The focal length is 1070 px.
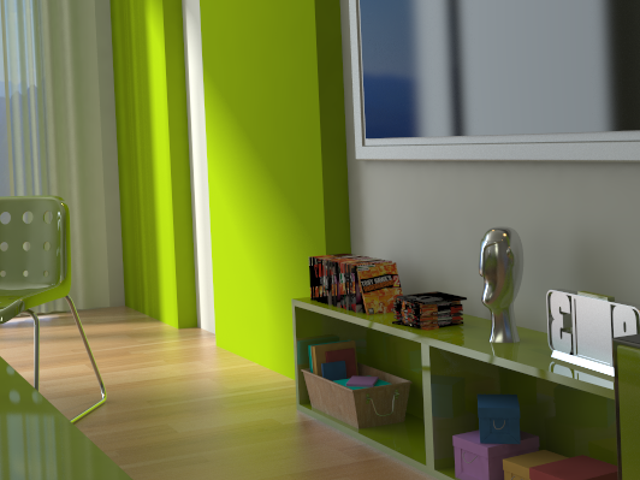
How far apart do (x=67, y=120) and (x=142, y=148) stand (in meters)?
0.50

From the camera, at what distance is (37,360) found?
3430 millimetres

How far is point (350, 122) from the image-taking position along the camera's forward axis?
378 centimetres

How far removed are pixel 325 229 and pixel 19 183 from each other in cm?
245

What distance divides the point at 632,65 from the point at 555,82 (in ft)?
0.87

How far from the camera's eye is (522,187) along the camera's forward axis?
298 centimetres

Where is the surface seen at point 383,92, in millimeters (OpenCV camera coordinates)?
(206, -486, 3510)

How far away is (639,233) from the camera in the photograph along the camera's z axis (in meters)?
2.62

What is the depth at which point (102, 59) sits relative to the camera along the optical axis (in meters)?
5.90

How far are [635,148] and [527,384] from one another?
0.76 metres

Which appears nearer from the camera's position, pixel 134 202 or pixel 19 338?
pixel 19 338

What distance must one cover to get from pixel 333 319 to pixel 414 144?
2.34 feet

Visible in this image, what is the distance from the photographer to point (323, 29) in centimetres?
375

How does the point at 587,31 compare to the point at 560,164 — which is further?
the point at 560,164

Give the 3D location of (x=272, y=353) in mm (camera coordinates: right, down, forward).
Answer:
(-192, 448, 4296)

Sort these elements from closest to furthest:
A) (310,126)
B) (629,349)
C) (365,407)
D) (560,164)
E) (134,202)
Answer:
(629,349) → (560,164) → (365,407) → (310,126) → (134,202)

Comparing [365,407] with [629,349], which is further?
[365,407]

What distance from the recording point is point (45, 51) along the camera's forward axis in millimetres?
5631

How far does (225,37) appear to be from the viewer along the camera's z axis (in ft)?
14.6

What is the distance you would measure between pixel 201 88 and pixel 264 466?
240 cm

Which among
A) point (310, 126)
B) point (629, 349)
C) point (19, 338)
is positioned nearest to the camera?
point (629, 349)

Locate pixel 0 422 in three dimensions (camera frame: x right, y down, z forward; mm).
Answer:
(-692, 397, 2291)

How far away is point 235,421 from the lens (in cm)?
357
